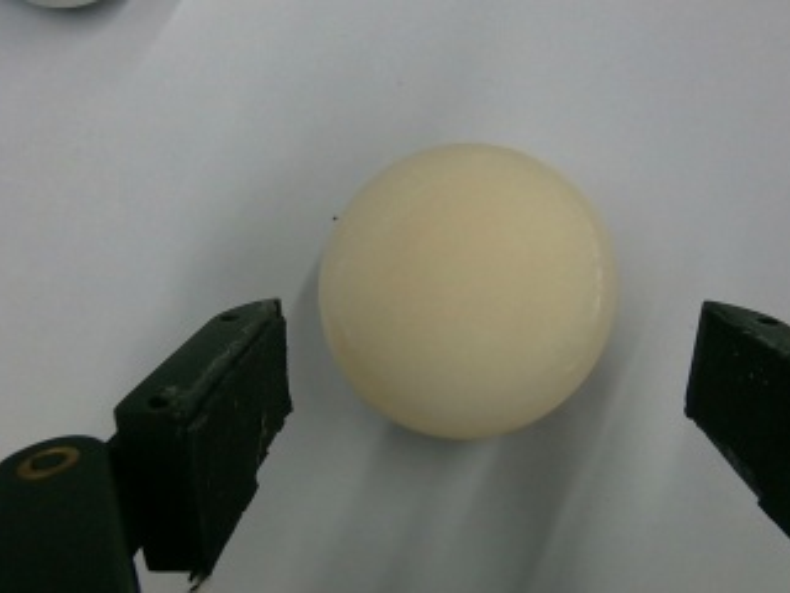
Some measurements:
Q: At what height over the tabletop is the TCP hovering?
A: I'd estimate 3.3 cm.
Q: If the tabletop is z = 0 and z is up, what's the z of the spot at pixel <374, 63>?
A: It's 0.0 cm up.
